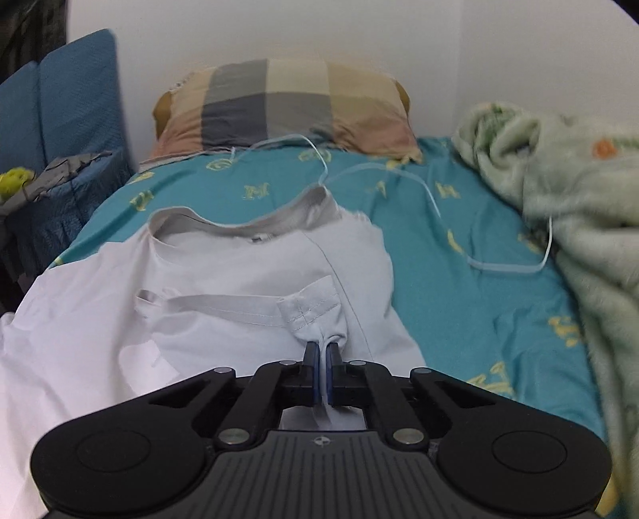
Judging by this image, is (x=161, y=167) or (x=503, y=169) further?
(x=161, y=167)

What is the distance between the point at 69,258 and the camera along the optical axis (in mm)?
299

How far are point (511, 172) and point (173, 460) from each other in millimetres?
611

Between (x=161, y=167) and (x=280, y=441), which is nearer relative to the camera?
(x=280, y=441)

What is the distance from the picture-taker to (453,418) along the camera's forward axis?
0.065 meters

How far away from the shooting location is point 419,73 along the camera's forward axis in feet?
2.932

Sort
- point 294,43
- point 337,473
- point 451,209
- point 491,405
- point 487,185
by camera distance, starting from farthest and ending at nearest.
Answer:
point 294,43 > point 487,185 > point 451,209 > point 491,405 > point 337,473

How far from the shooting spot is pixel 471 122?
0.578m

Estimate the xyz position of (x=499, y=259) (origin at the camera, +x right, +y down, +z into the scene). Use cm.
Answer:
(23.5, -2.5, 34.4)

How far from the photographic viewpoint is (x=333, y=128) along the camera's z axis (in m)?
0.686

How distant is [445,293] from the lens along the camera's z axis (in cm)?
28.8

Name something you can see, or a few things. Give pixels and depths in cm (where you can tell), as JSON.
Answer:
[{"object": "checked pillow", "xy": [288, 108], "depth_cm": 68.2}, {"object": "teal bedsheet", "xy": [459, 288], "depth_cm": 29.6}, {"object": "white T-shirt", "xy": [224, 280]}]

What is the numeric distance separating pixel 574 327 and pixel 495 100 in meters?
0.919

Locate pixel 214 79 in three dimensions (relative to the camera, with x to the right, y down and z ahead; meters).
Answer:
(-0.310, -0.574, 0.680)

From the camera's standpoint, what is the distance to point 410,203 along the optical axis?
45.4cm

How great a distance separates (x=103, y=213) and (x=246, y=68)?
0.597m

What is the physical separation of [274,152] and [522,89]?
2.625ft

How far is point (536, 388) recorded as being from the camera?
206 millimetres
